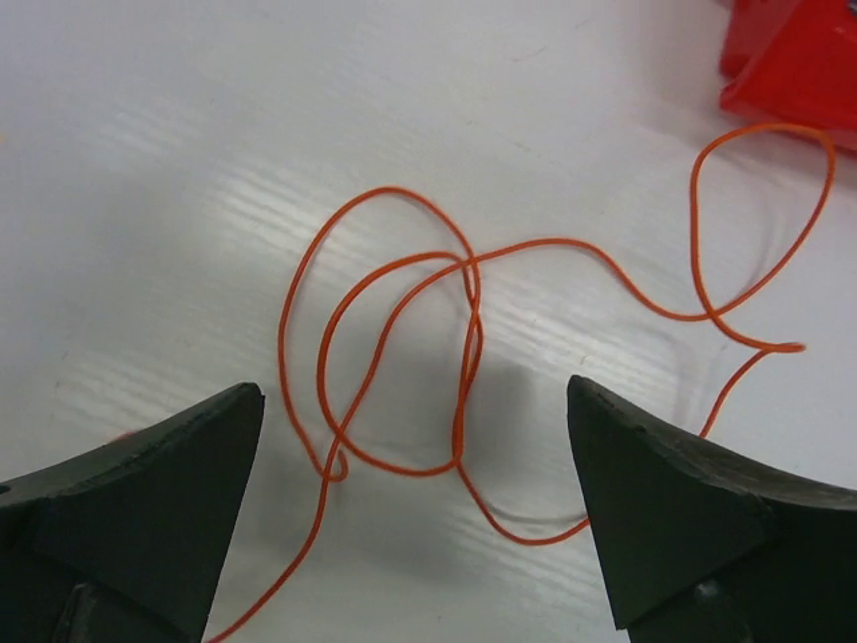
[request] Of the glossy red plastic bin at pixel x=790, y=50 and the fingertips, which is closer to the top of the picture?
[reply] the glossy red plastic bin at pixel x=790, y=50
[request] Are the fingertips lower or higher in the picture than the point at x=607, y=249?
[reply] lower
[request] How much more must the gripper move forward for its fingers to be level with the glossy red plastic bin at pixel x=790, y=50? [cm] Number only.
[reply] 6.3
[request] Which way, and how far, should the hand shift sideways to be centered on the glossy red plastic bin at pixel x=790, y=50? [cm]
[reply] right by 10.1
